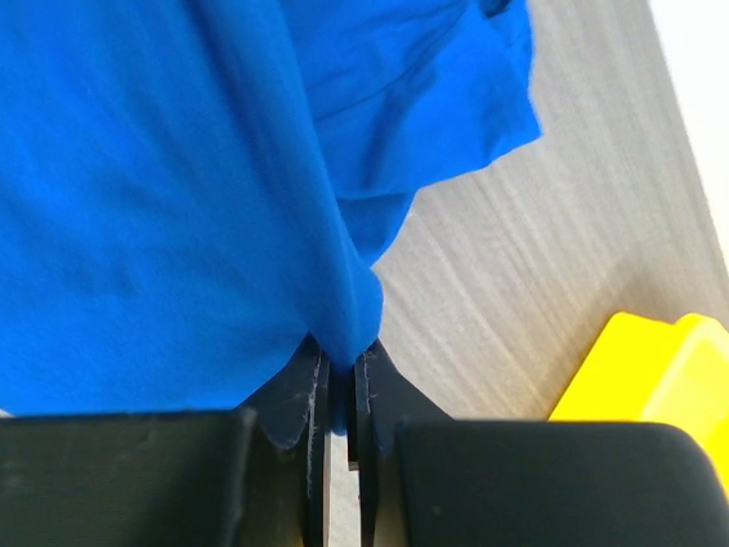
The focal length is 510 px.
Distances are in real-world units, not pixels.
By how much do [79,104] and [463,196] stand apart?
0.616ft

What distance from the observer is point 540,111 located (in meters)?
0.28

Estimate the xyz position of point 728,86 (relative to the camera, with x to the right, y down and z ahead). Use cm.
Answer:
(22.0, -11.3, 30.7)

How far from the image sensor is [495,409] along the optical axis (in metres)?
0.33

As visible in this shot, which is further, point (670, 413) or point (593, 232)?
point (670, 413)

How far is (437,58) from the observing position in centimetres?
23.7

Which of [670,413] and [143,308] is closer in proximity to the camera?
[143,308]

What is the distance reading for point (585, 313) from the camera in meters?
0.35

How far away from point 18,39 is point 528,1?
23.3 centimetres

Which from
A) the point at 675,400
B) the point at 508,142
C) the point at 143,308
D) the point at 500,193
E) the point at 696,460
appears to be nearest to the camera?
the point at 696,460

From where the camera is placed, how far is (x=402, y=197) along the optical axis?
0.803ft

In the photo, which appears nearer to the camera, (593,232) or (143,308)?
(143,308)

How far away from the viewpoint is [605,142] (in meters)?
0.31

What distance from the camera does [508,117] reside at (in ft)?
0.85

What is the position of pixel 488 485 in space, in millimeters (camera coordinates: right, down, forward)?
(8, 13, 32)

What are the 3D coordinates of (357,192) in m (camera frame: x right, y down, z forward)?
(-0.003, -0.037, 0.230)

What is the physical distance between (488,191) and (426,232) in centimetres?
4.5

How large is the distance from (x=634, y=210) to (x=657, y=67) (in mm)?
90

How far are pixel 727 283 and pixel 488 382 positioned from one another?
0.814 feet

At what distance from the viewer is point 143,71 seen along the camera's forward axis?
0.15 metres

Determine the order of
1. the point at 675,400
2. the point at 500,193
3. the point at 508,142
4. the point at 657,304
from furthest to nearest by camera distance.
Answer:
the point at 675,400 > the point at 657,304 > the point at 500,193 > the point at 508,142

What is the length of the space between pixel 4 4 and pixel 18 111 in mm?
30

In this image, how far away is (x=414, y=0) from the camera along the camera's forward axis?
223mm
